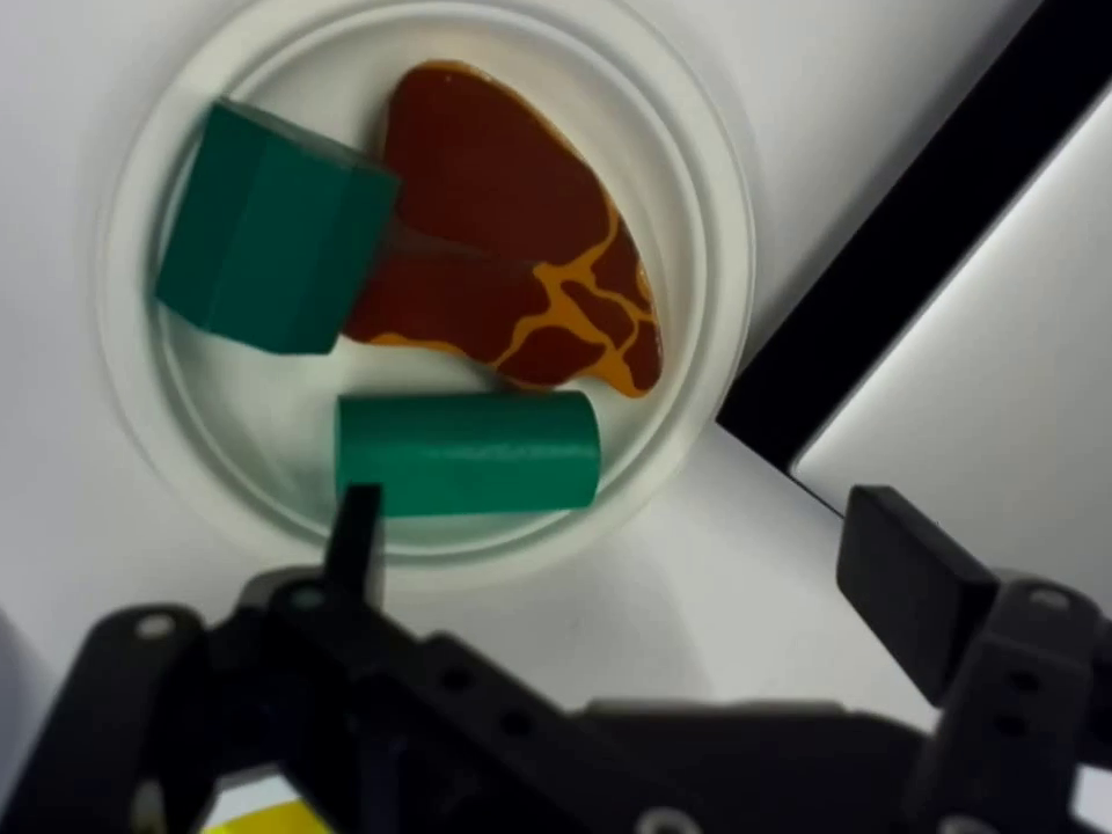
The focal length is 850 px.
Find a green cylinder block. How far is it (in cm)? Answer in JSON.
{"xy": [468, 455], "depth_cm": 20.3}
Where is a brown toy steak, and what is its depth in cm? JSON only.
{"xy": [490, 196], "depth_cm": 19.6}
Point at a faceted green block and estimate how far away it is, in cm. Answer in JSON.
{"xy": [277, 232], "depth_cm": 16.7}
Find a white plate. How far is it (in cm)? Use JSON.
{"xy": [133, 314], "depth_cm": 18.9}
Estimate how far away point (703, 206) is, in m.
0.212
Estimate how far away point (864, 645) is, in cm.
27.5
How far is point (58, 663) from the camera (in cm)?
22.2
